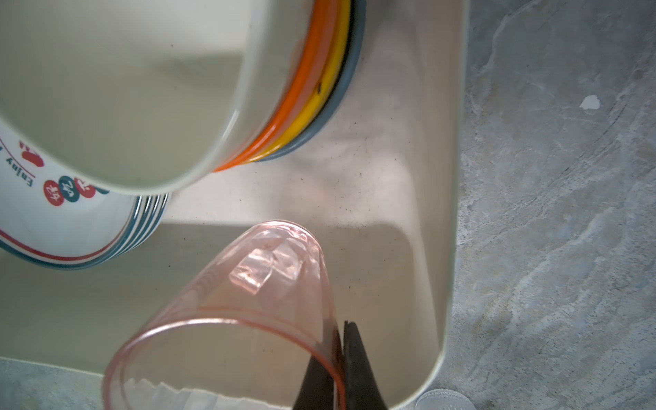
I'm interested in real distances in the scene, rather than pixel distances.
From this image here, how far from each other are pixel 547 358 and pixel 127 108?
27.2 cm

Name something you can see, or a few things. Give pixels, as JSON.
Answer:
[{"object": "pink translucent cup", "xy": [248, 302]}]

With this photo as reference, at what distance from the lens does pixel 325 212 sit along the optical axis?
0.161 metres

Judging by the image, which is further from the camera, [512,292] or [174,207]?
[174,207]

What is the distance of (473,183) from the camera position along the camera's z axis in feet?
0.455

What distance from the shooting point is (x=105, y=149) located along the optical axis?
0.253ft

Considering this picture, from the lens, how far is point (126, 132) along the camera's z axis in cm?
8.2

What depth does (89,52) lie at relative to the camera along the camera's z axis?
8.6 cm

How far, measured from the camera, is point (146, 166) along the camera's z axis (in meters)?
0.072

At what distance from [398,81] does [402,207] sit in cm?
7.1

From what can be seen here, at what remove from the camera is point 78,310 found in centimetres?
19.1

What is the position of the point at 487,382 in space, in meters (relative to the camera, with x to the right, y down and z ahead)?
(0.122, 0.127, 0.172)

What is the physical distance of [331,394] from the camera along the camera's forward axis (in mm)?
61

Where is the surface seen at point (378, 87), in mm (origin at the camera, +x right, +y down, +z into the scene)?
(30, -64, 134)

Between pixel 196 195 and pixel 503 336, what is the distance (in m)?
0.245

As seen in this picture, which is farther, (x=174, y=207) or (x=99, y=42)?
(x=174, y=207)

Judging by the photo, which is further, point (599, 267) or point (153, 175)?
point (599, 267)
